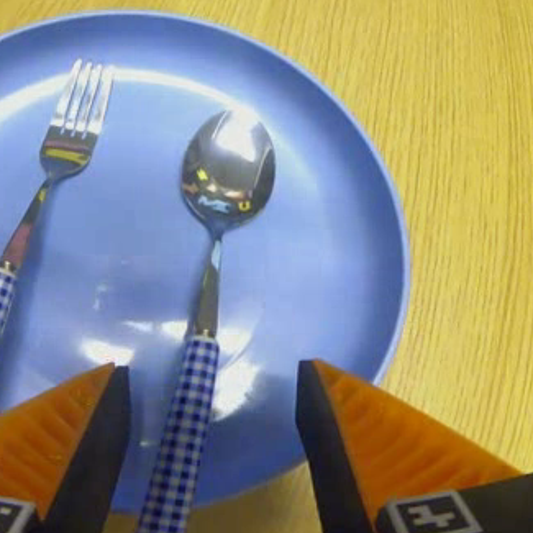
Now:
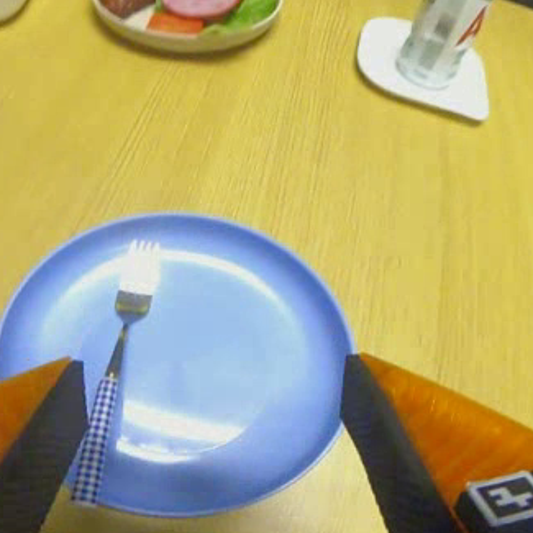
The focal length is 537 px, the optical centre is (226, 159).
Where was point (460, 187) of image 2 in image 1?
[521, 31]
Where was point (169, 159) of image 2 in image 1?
out of view
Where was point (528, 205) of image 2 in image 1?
out of view
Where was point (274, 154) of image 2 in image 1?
out of view
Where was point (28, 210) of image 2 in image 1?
out of view
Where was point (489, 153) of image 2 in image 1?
out of view
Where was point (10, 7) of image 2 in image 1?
out of view
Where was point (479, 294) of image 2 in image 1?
out of view
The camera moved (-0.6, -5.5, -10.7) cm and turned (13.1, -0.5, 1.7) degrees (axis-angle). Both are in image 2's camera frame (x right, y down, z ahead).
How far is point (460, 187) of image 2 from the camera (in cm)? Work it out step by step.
Match in image 1: (521, 31)
Lens distortion: too large to triangulate
Estimated depth: about 40.8 cm
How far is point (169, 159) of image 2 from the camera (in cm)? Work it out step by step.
Match in image 1: out of view, so can't triangulate
Estimated depth: about 39.5 cm
